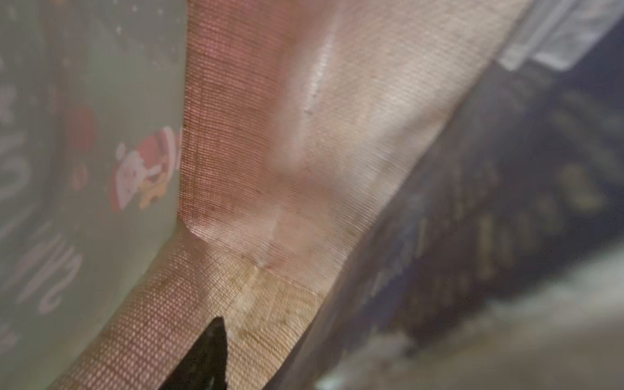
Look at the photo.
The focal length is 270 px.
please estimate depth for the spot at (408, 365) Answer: Around 0.074 m.
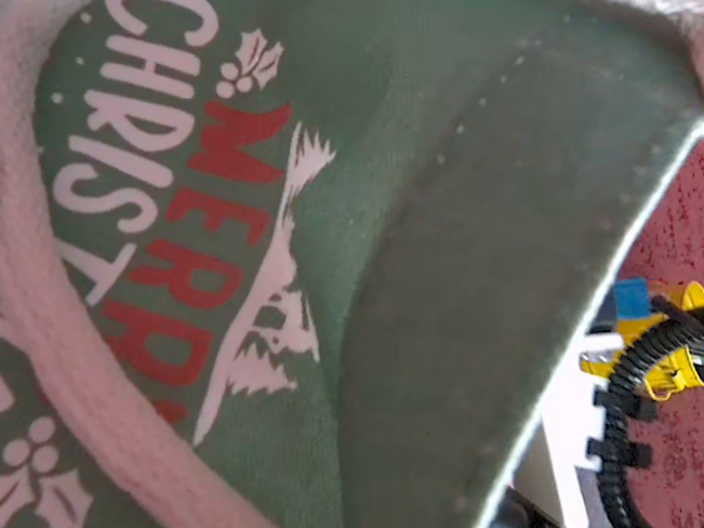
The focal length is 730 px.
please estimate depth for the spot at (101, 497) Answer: Around 0.134 m.
